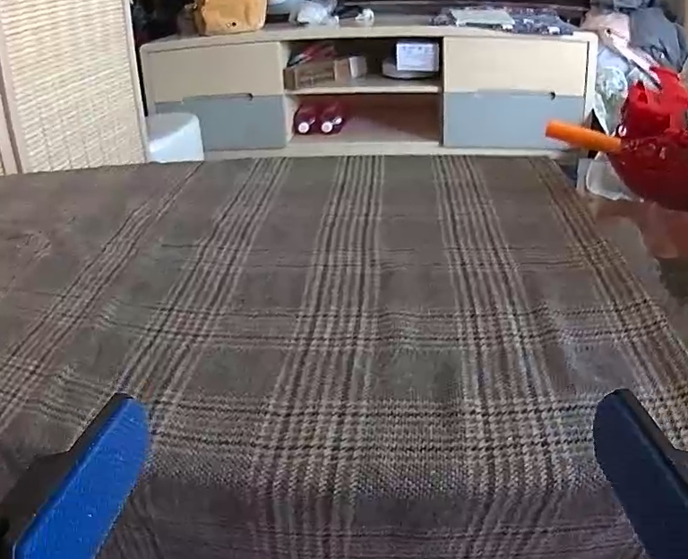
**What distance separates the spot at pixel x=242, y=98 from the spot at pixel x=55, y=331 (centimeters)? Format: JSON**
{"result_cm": 143.4}

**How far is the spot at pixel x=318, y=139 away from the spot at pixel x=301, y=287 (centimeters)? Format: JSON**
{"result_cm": 143.0}

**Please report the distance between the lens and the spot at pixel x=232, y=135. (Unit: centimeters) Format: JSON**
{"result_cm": 177.2}

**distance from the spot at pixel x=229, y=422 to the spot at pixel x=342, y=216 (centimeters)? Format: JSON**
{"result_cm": 29.6}

